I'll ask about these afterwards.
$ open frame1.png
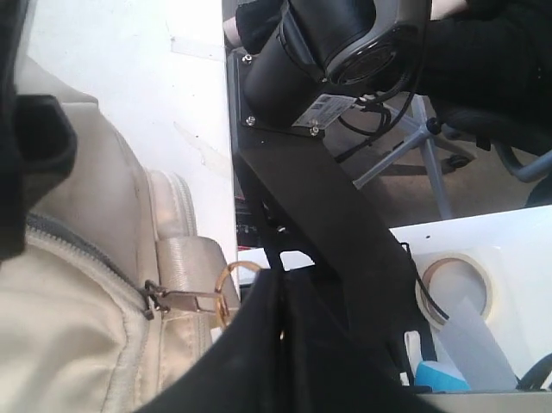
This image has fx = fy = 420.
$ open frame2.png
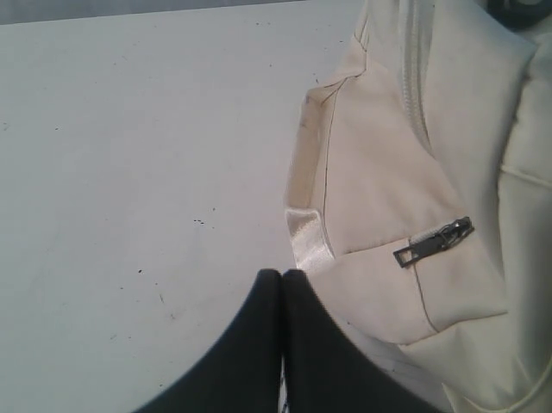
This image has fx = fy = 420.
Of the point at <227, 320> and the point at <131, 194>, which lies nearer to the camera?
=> point at <227, 320>
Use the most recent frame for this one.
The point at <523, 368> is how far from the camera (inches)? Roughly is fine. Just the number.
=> 6
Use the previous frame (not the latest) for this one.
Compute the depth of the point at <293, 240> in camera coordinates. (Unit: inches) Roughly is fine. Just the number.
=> 21
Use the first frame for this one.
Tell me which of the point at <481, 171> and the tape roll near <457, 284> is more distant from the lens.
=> point at <481, 171>
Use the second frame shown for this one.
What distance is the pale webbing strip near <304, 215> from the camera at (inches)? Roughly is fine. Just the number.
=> 11
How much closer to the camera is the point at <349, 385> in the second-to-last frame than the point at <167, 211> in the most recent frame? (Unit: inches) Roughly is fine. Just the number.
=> 11
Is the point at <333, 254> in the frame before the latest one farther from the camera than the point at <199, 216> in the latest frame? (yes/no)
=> yes
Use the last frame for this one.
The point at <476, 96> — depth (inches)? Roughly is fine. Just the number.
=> 5
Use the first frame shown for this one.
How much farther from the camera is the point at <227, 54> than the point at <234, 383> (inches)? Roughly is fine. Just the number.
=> 16
